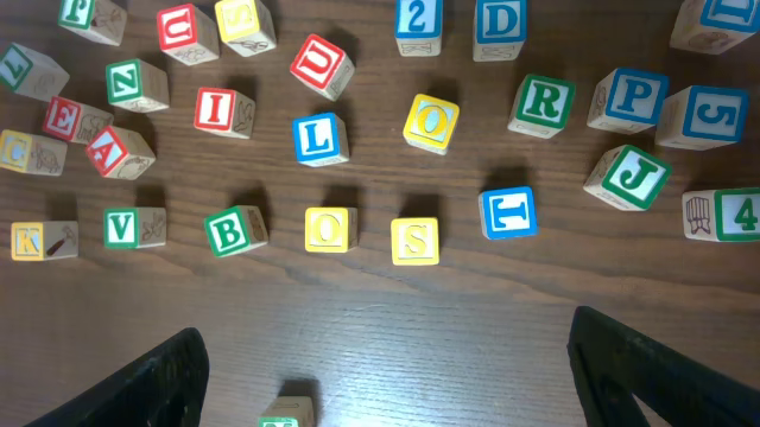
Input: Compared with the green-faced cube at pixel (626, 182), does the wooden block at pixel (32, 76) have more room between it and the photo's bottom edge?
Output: Yes.
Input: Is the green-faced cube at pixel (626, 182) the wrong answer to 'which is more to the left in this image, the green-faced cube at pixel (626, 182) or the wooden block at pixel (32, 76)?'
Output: Yes.
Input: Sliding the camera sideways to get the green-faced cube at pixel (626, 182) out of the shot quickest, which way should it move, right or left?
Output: Left.
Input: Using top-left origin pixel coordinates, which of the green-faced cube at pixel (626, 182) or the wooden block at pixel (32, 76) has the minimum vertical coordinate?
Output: The wooden block.
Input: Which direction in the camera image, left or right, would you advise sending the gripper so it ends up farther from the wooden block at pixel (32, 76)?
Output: Right.
